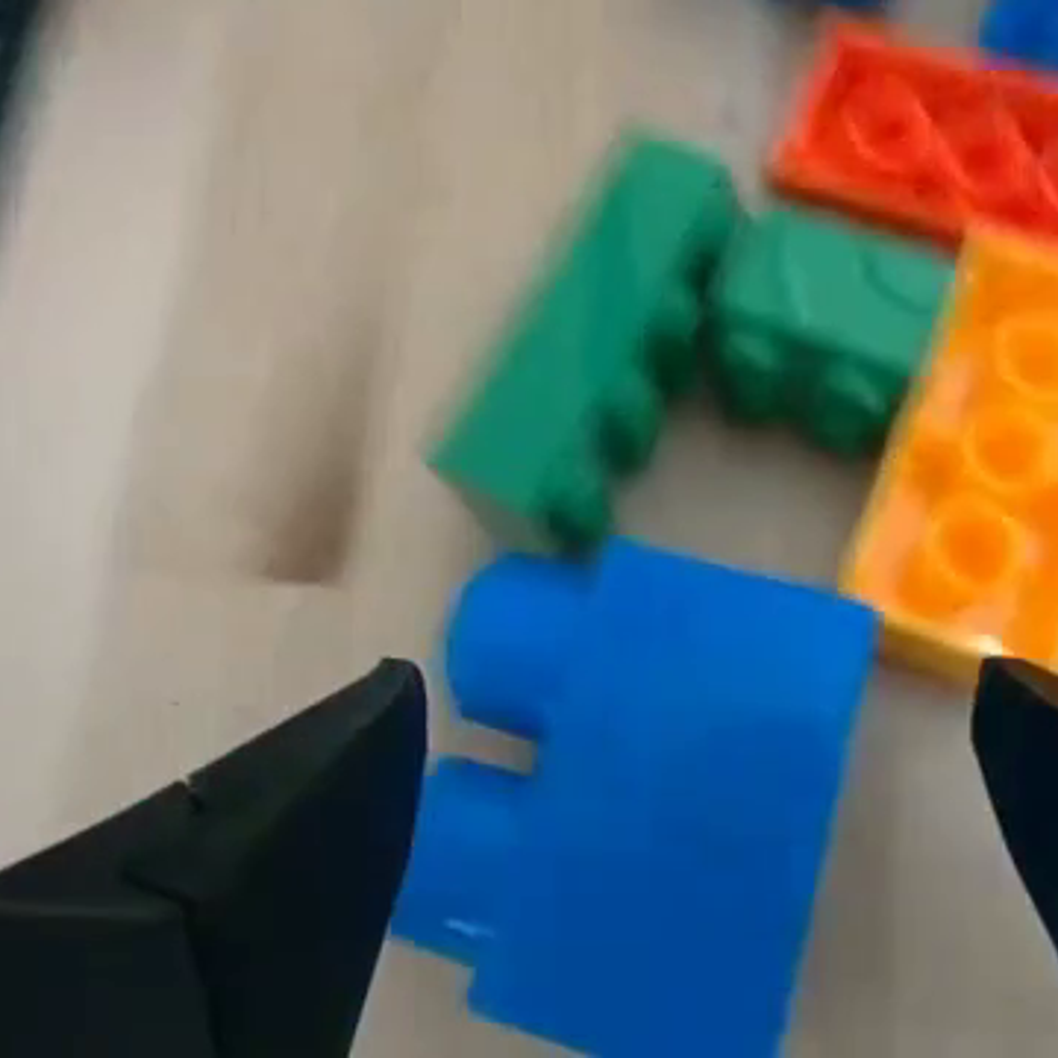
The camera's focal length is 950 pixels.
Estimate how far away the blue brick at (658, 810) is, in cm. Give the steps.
Physical size ≈ 5.2 cm
Edges: (442, 758), (825, 850)
Size in pixels = sqrt((825 - 442)^2 + (850 - 758)^2) = 394 px
Depth = focal length * physical size / size in pixels = 950 * 5.2 / 394 = 12.5 cm
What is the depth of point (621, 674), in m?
0.125
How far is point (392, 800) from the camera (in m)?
0.092
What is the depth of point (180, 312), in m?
0.190
